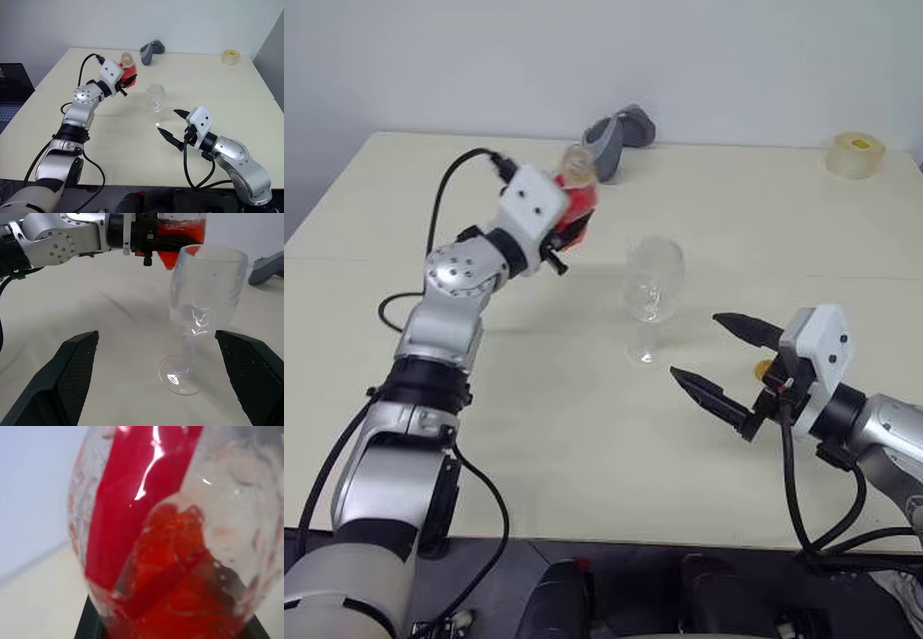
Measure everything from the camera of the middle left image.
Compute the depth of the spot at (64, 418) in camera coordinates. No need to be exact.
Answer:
6 centimeters
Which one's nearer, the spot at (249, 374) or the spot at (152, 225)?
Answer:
the spot at (249, 374)
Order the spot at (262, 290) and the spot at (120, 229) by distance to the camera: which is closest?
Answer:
the spot at (120, 229)
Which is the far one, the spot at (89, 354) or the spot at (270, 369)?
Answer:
the spot at (89, 354)
